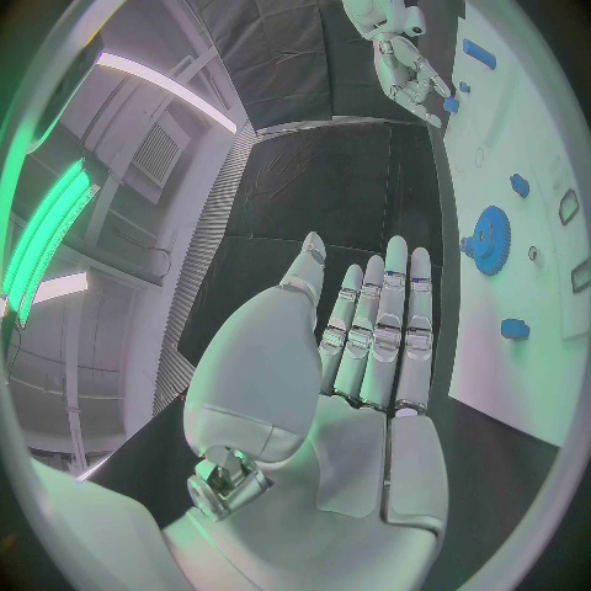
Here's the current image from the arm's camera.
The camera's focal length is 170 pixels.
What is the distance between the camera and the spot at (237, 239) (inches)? 39.4 in
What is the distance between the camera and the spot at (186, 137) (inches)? 50.9 in
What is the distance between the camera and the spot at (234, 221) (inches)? 41.6 in
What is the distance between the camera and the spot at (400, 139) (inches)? 28.2 in
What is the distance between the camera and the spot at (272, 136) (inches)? 45.0 in
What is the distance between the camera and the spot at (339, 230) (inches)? 29.3 in
